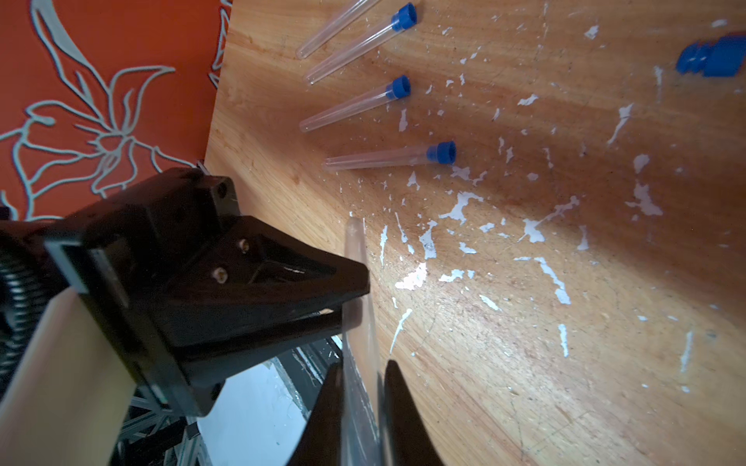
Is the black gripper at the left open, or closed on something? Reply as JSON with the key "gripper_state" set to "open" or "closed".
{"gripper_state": "closed"}
how far forward along the tool axis is the spot at (330, 28) relative to the finger tips
about 0.314 meters
I'm aiming for the spot at (330, 28): left or right from here?
left
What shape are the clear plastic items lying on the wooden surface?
Long, narrow, tapering cylinders
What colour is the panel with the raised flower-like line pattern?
The panel is reddish-orange.
